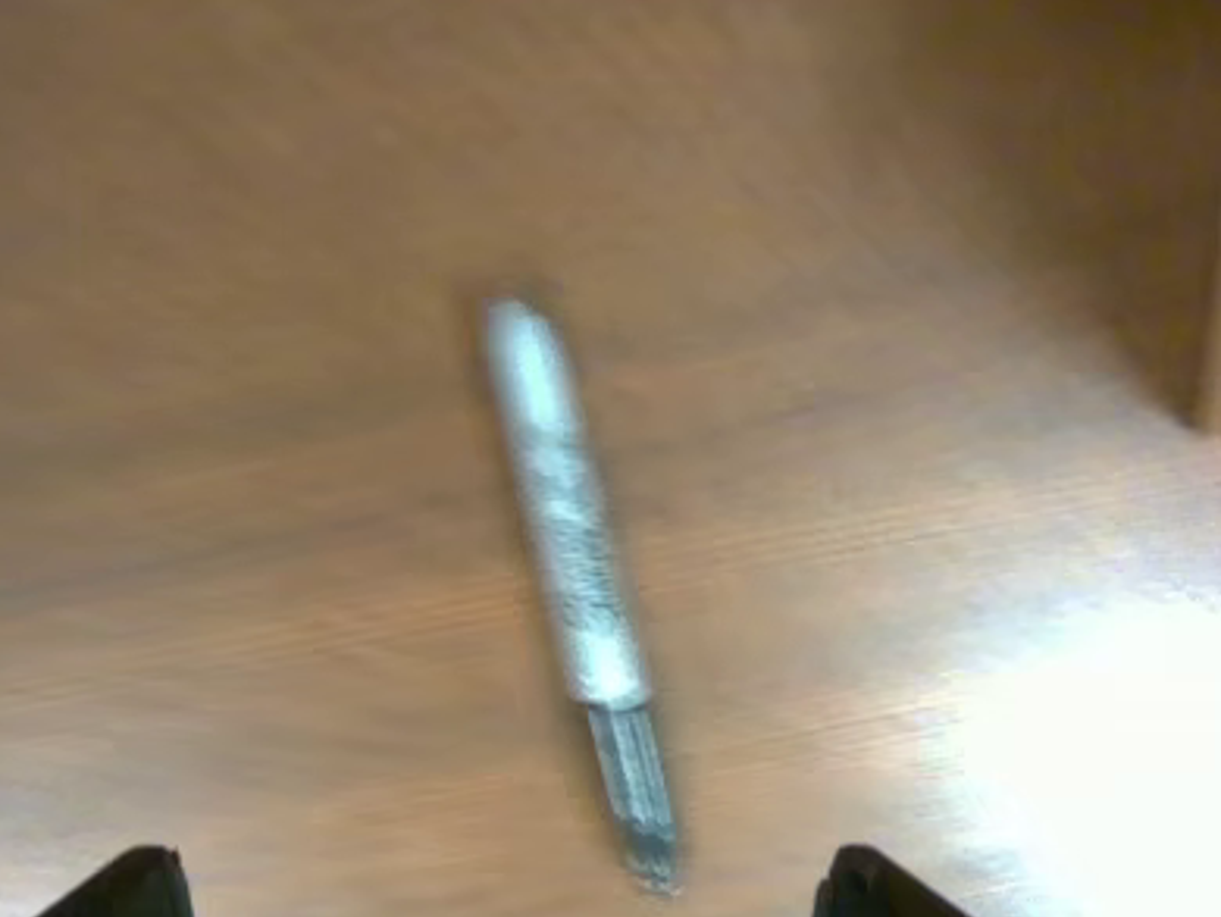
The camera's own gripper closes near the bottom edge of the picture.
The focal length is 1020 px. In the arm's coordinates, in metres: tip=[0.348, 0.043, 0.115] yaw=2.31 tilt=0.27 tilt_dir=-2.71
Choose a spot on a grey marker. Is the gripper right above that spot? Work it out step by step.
Grey marker: at (524, 345)
Where the gripper would land: (462, 573)
Error right in the image ≈ 0.013 m
Error up in the image ≈ 0.049 m
Image right, in the arm's axes = (cos(yaw), sin(yaw)) = (cos(2.31), sin(2.31)) = (-0.674, 0.739)
Image up, in the arm's axes = (-sin(yaw), cos(yaw)) = (-0.739, -0.674)
Move = error right · image right + error up · image up = 0.013 · (-0.674, 0.739) + 0.049 · (-0.739, -0.674) = (-0.045, -0.023) m
Target = tip + move = (0.348, 0.043) + (-0.045, -0.023) = (0.303, 0.020) m
Distance to move = √((-0.045)² + (-0.023)²) = 0.051 m
Lined up (within 0.02 m)? 0.051 ≥ 0.02, so no
